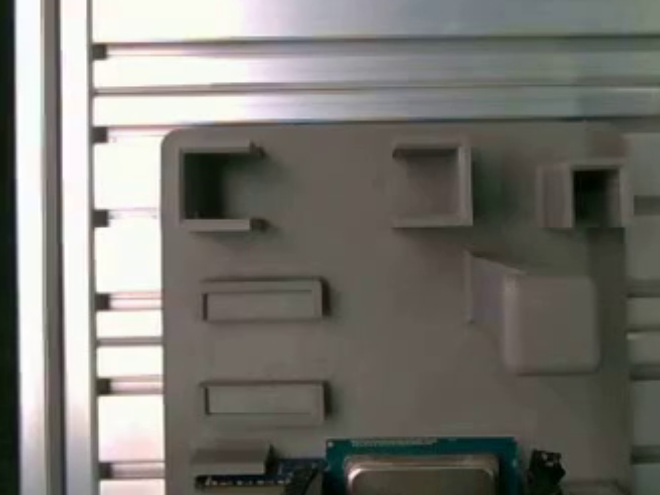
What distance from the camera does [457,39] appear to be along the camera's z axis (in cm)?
37.7

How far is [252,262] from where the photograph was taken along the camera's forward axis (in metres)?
0.378

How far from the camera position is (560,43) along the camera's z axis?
0.375 m

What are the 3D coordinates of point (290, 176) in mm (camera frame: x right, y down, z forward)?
(-18, -34, 377)

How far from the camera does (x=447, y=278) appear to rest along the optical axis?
0.375 m

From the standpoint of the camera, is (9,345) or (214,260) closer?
(214,260)

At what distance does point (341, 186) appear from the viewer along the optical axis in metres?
0.375

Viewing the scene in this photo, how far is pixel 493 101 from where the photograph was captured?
1.239 ft

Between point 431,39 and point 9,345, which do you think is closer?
point 431,39

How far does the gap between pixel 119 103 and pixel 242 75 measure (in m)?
0.061

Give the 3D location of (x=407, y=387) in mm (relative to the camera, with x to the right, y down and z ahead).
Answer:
(37, 65, 378)

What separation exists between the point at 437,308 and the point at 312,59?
13.3 cm

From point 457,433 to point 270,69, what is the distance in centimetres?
19.4

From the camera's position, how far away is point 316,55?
381mm

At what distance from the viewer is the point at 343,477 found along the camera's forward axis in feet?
0.492

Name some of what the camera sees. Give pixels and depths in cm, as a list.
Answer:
- grey moulded tray (397, 320): 37.6 cm
